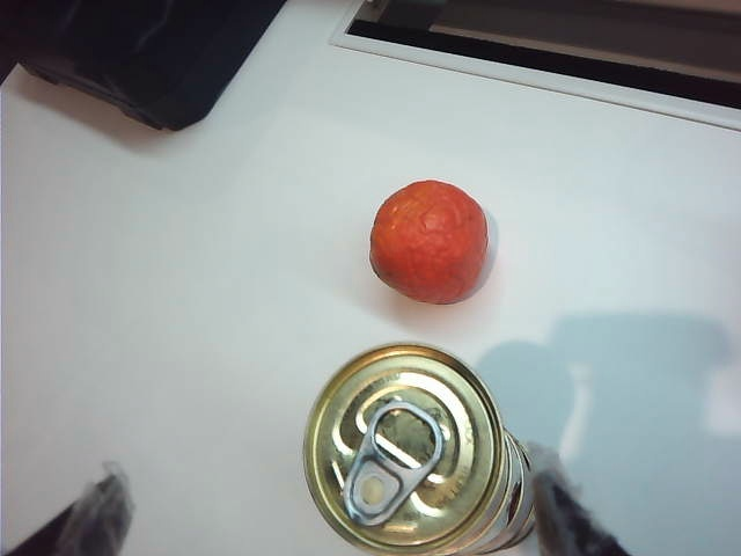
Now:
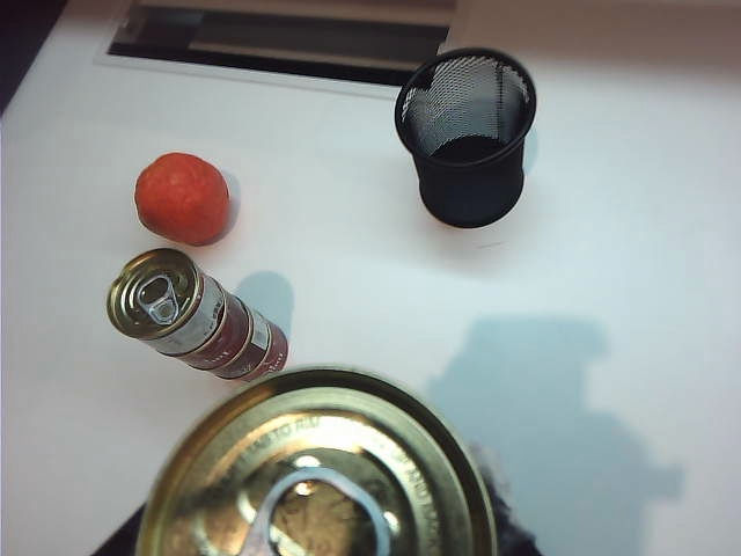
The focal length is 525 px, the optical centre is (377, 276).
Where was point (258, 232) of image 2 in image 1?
[519, 300]
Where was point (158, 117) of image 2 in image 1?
[397, 120]
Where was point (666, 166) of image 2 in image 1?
out of view
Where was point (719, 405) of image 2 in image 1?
out of view
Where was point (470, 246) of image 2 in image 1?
out of view
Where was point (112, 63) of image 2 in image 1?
[351, 45]
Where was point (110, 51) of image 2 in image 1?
[349, 30]
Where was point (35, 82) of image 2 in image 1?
[260, 61]
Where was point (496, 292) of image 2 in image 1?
out of view
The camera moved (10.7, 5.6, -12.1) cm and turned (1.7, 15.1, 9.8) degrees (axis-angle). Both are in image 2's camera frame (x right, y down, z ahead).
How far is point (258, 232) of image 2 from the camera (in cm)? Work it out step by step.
Same point in image 1: (519, 300)
Lens distortion: small
With the camera's turn undone = (519, 300) rotated by (-1.7, -15.1, -9.8) degrees = (381, 302)
Parallax in x = 381 - 258 = 123 px
Pixels from centre = 381 - 377 = 4 px
Depth = (focal length × move right - pixels from centre × move ahead) / parallax = (525 × 10.7 - 4 × (-12.1)) / 123 = (5617.5 - (-48.4)) / 123 = 5665.9 / 123 = 46.1 cm
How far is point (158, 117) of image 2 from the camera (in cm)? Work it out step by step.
Same point in image 1: (397, 120)
Lens distortion: small
With the camera's turn undone = (397, 120) rotated by (-1.7, -15.1, -9.8) degrees = (231, 143)
Parallax in x = 231 - 158 = 73 px
Pixels from centre = 231 - 377 = -146 px
Depth = (focal length × move right - pixels from centre × move ahead) / parallax = (525 × 10.7 - (-146) × (-12.1)) / 73 = (5617.5 - 1766.6) / 73 = 3850.9 / 73 = 52.8 cm
